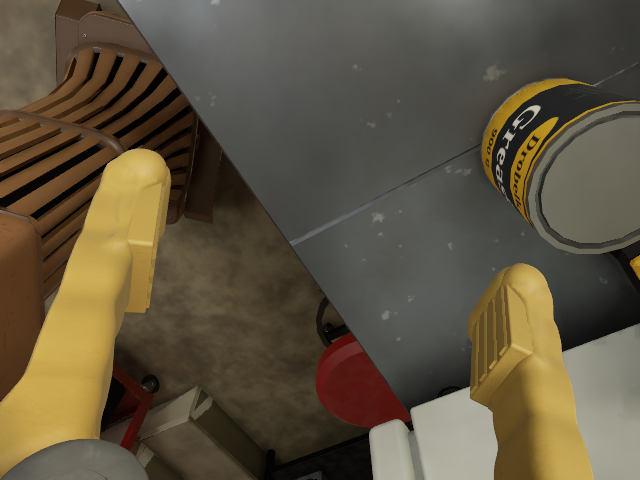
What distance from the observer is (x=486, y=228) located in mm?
480

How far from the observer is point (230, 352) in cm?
179.8

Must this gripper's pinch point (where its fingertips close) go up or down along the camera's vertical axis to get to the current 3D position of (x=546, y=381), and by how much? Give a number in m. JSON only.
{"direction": "down", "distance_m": 0.030}

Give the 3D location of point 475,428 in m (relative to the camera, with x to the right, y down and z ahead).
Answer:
(0.179, 0.217, 0.496)

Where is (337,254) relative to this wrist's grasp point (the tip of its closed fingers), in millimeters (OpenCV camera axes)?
(17, 15, 363)

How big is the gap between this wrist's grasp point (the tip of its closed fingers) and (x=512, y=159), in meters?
0.284

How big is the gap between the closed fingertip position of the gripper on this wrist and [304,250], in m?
0.362

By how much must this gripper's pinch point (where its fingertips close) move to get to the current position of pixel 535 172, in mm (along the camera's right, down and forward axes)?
(158, -52, 188)

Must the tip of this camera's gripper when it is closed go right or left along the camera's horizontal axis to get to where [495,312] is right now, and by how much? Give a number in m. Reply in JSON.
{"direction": "right", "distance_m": 0.047}

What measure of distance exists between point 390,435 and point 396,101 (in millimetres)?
405

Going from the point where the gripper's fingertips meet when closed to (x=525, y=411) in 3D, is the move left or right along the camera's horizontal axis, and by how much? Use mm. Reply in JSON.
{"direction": "right", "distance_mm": 41}

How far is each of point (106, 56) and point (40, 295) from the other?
0.731 meters

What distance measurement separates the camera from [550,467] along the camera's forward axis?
0.255 ft

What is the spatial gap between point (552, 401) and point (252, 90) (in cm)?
38.4

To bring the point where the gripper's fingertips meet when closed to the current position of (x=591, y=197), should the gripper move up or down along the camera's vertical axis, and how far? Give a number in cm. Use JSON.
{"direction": "up", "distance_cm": 3.5}

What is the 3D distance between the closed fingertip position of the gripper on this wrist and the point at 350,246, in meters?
0.359

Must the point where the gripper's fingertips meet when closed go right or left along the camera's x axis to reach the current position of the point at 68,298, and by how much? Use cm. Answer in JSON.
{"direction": "left", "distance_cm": 4.9}

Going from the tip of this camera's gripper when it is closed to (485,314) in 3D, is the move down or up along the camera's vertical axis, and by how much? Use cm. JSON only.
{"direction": "down", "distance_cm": 2.1}

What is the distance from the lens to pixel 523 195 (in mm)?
343

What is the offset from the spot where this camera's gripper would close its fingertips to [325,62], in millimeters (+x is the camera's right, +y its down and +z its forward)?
(1, -167, 264)
